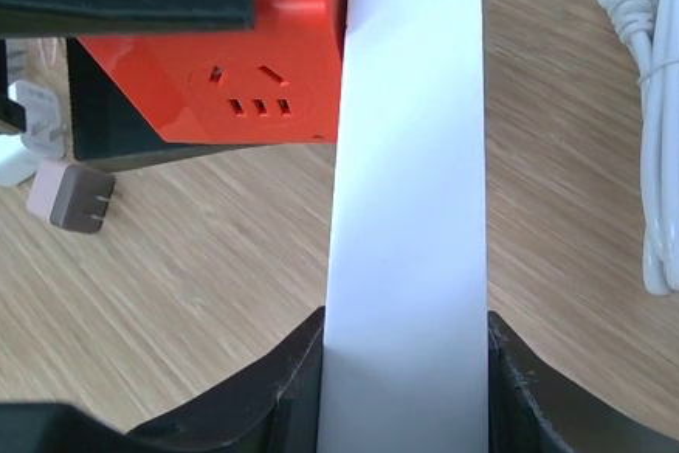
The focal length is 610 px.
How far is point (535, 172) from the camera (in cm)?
27.6
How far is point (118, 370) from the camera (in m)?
0.373
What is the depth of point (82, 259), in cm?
40.1
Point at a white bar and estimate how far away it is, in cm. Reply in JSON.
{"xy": [403, 411], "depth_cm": 11.0}
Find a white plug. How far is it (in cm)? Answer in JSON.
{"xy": [3, 159], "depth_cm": 40.3}
